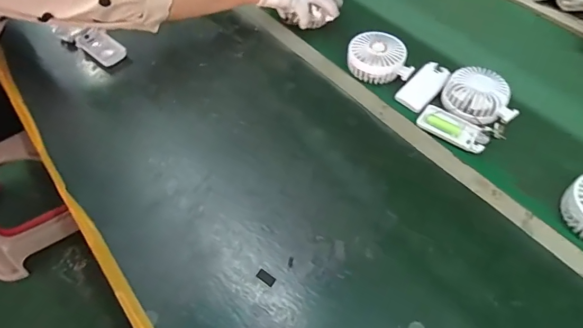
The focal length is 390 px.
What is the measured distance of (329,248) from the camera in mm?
454

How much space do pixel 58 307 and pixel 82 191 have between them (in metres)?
0.865

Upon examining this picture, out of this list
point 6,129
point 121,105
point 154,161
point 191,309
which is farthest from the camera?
point 6,129

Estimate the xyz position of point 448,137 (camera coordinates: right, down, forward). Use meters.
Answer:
(0.222, -0.038, 0.547)

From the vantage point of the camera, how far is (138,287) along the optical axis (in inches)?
17.31

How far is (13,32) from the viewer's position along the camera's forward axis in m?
0.647

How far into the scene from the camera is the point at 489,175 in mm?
515

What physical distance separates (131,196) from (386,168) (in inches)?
13.25

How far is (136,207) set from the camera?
499mm

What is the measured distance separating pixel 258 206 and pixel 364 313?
17.7 centimetres

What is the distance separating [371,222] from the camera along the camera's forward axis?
0.464 m

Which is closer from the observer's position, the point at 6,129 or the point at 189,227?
the point at 189,227

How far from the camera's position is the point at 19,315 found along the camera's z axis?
44.28 inches

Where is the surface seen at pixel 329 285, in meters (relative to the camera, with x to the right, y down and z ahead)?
(0.042, 0.135, 0.429)

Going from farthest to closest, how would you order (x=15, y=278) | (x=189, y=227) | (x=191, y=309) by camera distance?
(x=15, y=278), (x=189, y=227), (x=191, y=309)

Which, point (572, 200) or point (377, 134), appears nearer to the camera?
point (572, 200)

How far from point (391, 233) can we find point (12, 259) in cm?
106.4

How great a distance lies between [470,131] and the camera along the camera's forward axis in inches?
21.55

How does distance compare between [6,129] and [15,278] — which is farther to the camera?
[15,278]

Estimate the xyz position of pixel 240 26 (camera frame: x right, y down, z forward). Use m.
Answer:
(-0.092, -0.249, 0.703)

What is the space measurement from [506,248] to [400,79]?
296 millimetres

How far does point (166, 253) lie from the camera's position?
45.9 centimetres

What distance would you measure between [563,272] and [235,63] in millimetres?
531
